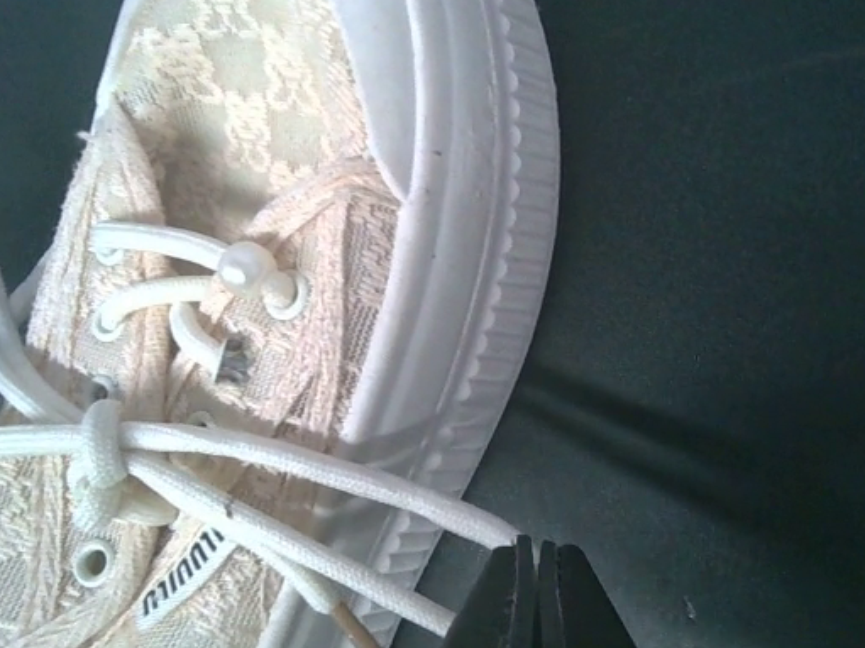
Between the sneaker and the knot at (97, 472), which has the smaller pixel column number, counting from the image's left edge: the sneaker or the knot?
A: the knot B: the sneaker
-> A
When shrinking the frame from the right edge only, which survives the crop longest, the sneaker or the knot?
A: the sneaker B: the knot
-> B
